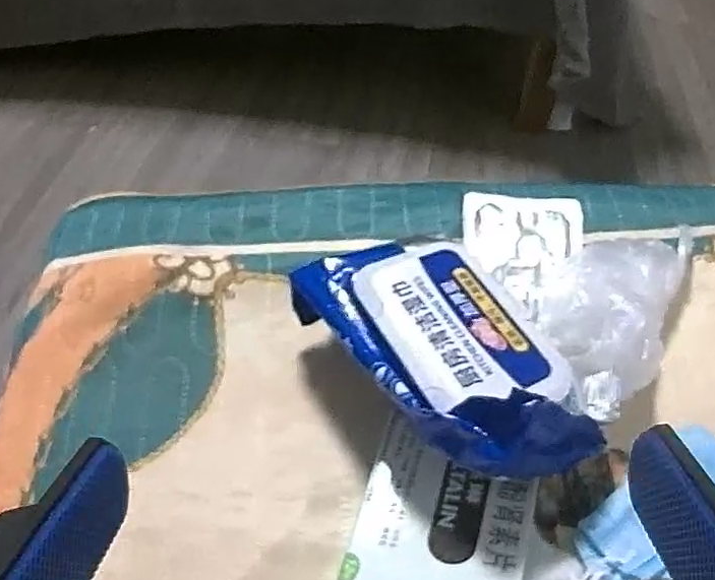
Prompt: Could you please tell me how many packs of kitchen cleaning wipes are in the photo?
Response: There is one pack of kitchen cleaning wipes.

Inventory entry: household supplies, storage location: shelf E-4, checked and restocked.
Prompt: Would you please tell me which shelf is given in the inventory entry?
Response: Shelf E-4

Prompt: So how far away from us is pixel column 86, row 265 in this picture (mm)? Answer in a sentence.
Response: The distance from the camera to pixel column 86, row 265 is 341 mm.

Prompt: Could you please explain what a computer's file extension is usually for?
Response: A file extension usually indicates the file's format, which helps the computer choose a program to open it.

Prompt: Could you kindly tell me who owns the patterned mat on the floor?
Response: I'm afraid the photo can't show who owns the mat.

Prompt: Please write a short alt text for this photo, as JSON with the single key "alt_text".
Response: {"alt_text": "Household items lying on a patterned mat on a wood-look floor, seen from between two gripper fingers."}

Prompt: How far does pixel column 656, row 100 lie from the point of view of this shot (mm)? Answer in a sentence.
Response: The depth at pixel column 656, row 100 is 880 mm.

Prompt: Can you tell how far the blue wipes pack at column 448, row 342 is from the camera (mm)? Answer in a sentence.
Response: The distance from the camera to the blue wipes pack at column 448, row 342 is 253 mm.

